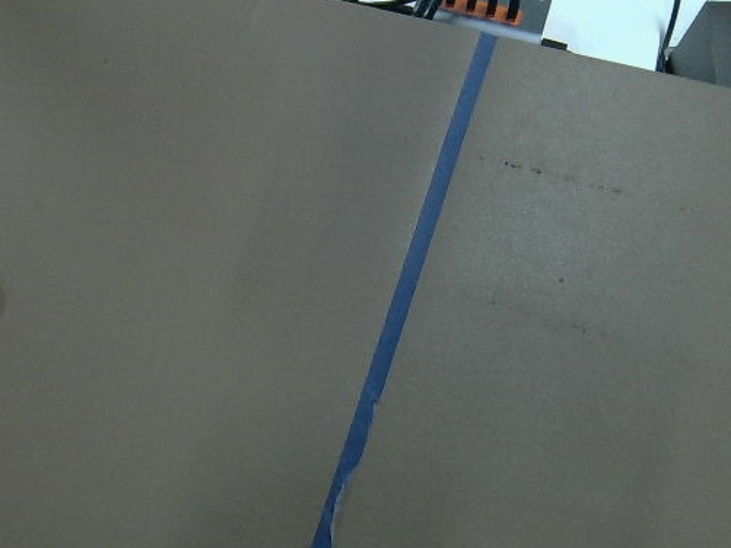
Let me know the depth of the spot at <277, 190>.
0.377 m
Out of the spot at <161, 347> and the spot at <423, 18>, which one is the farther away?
the spot at <423, 18>
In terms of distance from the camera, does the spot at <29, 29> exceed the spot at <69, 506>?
yes
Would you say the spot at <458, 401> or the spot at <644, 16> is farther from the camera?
the spot at <644, 16>
